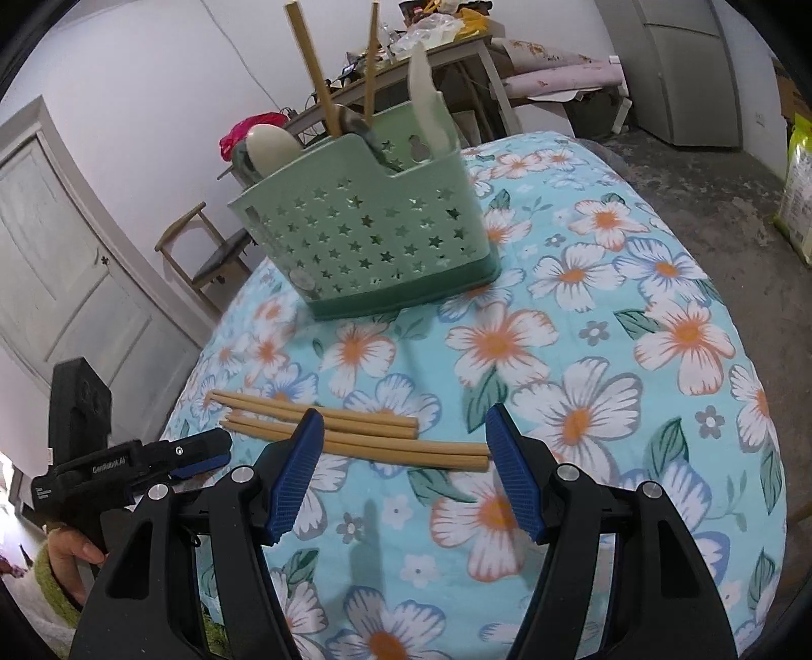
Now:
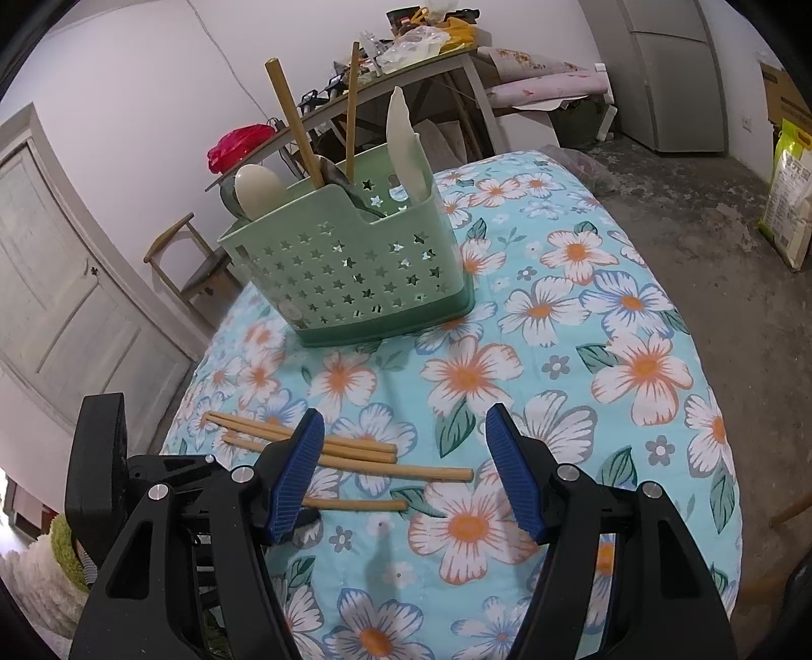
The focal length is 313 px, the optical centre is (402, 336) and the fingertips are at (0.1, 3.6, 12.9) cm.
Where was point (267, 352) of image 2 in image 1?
[276, 327]
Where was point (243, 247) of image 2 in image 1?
[253, 208]
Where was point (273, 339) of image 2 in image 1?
[283, 313]
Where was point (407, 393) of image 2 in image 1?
[430, 363]
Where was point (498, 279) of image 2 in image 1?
[525, 246]
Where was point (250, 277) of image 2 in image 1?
[261, 242]
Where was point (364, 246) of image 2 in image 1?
[384, 202]
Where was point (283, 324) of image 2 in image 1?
[295, 297]
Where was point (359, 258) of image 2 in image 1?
[378, 215]
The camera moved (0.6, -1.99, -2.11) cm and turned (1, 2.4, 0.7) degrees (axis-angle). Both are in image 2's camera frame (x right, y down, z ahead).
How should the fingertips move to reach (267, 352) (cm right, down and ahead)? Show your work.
Same point in image 1: (276, 327)
Lens distortion: too large to triangulate
Estimated depth ~ 31.5 cm
Right of the camera ~ -14.5 cm
Down from the camera ~ 1.8 cm
From the fingertips = (right, down, depth) - fingertips = (-14.5, 1.8, 31.5) - (0.1, 3.6, 12.9) = (-14.6, -1.8, 18.6) cm
Between the fingers? no
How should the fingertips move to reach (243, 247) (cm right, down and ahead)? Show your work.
Same point in image 1: (253, 208)
Lens distortion: too large to triangulate
Estimated depth ~ 22.0 cm
Right of the camera ~ -12.7 cm
Down from the camera ~ -7.1 cm
From the fingertips = (right, down, depth) - fingertips = (-12.7, -7.1, 22.0) - (0.1, 3.6, 12.9) = (-12.8, -10.7, 9.1) cm
Between the fingers? no
